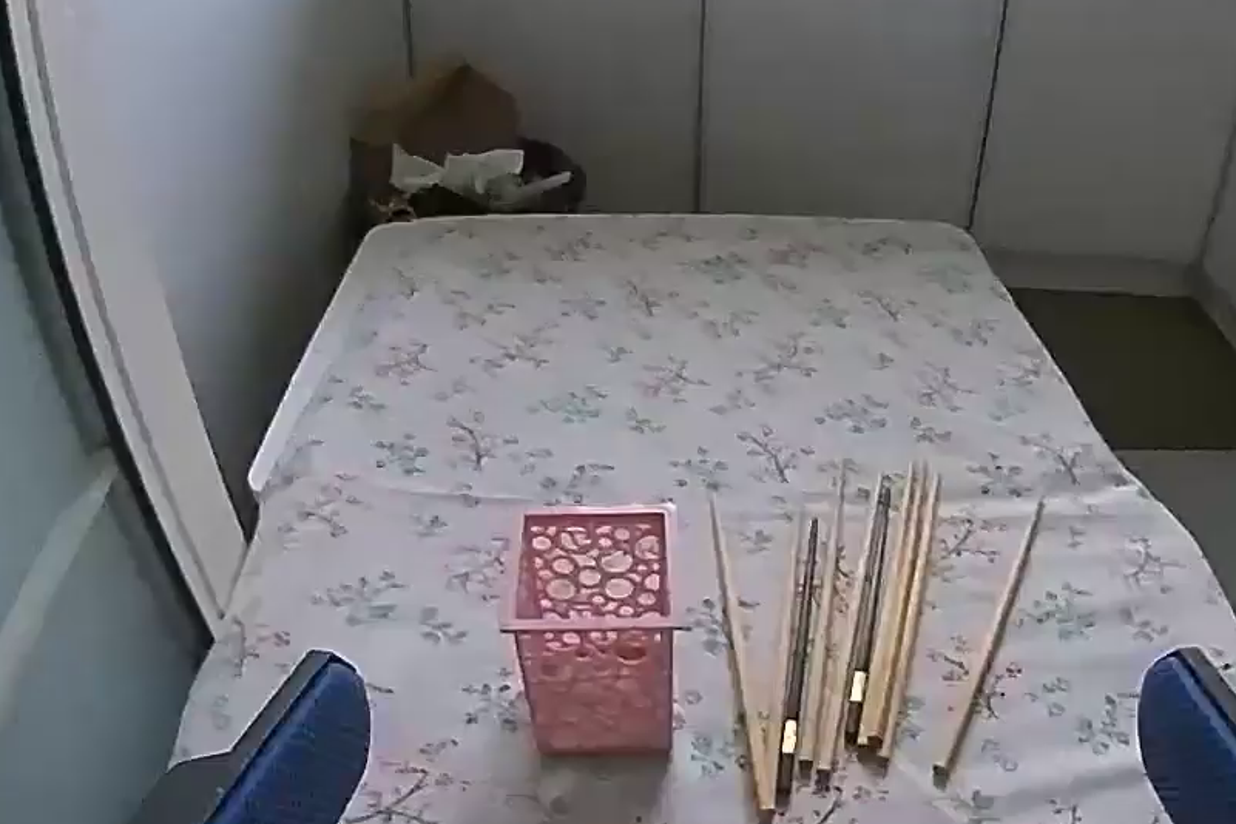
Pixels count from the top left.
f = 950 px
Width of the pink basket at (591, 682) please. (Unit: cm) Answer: Around 7.0 centimetres, I'd say.
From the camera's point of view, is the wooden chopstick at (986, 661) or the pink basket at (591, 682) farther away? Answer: The wooden chopstick, I'd say.
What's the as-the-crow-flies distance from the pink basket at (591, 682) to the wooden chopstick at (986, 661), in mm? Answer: Looks like 217 millimetres.
